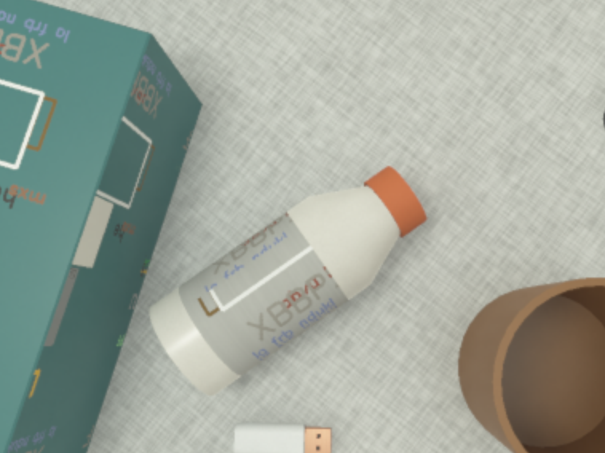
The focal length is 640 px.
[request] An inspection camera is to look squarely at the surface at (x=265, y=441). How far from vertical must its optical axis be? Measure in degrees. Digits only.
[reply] 1
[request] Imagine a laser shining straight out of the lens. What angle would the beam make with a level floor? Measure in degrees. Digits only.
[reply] 81
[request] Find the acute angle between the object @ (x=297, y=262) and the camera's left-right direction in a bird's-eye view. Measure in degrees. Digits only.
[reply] 35
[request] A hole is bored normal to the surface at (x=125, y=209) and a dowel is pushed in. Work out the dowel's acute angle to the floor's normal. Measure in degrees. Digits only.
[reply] 90
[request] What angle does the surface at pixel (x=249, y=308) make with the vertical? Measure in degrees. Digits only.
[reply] 80
